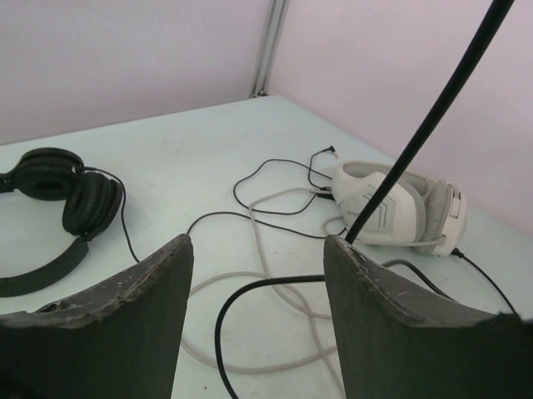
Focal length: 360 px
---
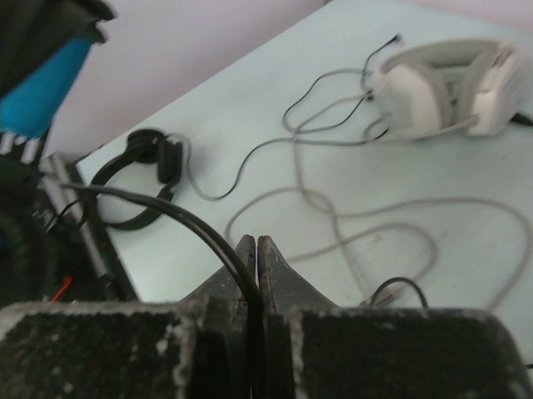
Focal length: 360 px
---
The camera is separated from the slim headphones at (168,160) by 0.515 m.
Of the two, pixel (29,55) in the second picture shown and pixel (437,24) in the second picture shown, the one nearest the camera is pixel (29,55) in the second picture shown.
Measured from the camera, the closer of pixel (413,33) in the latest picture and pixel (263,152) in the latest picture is pixel (263,152) in the latest picture.
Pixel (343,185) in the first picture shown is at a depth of 0.495 m.
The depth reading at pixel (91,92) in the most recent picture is 0.692 m.
